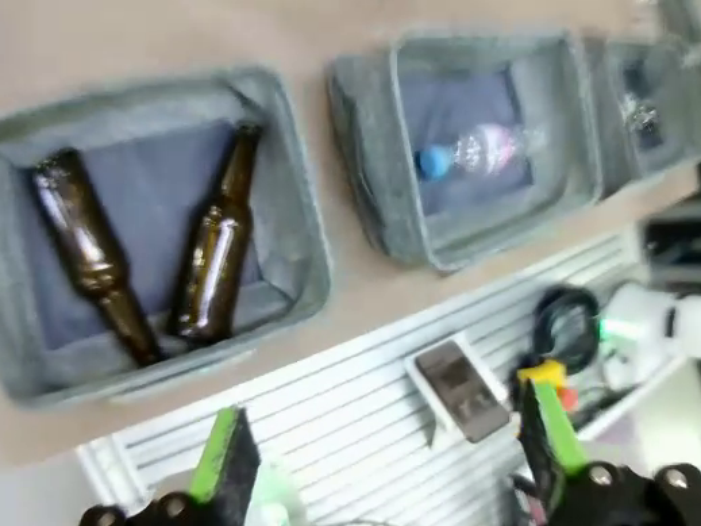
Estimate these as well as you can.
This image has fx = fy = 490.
Operator: What depth does the camera see the spot at (455, 68) at? Answer in millimeters.
Robot: 524 mm
Operator: What's the range from the camera to the spot at (192, 430)? Answer in millimeters.
Robot: 562 mm
Operator: Hey, which is nearer the camera, the spot at (249, 261) or the spot at (328, 379)?
Robot: the spot at (249, 261)
Operator: What is the distance between the spot at (247, 50) and the spot at (249, 261), measured point to point? Answer in millimeters.
Robot: 206 mm
Operator: Estimate how far from the lens the spot at (247, 50) is. Answer in millimeters.
Robot: 443 mm
Operator: The spot at (151, 321) is how far from the camera? Answer in millimeters.
Robot: 404 mm
